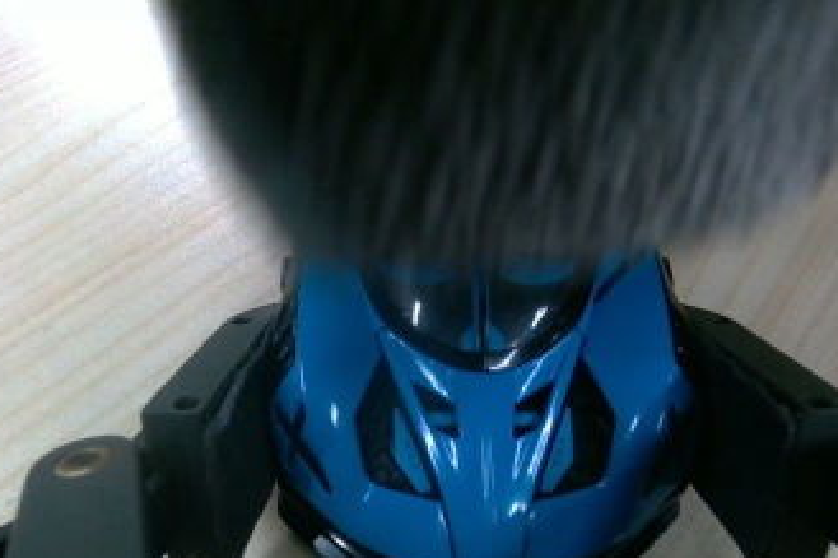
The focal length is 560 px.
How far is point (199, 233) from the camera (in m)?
0.128
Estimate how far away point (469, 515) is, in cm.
6.9
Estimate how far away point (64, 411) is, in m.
0.108
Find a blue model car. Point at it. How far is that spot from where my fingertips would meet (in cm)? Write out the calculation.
Where the fingertips would meet: pixel (467, 342), depth: about 11.4 cm
Blue model car: pixel (485, 406), depth: about 7.1 cm
Forward = object depth - fingertip depth = 7.1 - 11.4 = -4.3 cm
Right of the fingertips: about -0.1 cm
Down from the fingertips: about 0.5 cm
Total distance = sqrt(forward^2 + right^2 + down^2) = sqrt((-4.3)^2 + (-0.1)^2 + 0.5^2) = 4.3 cm
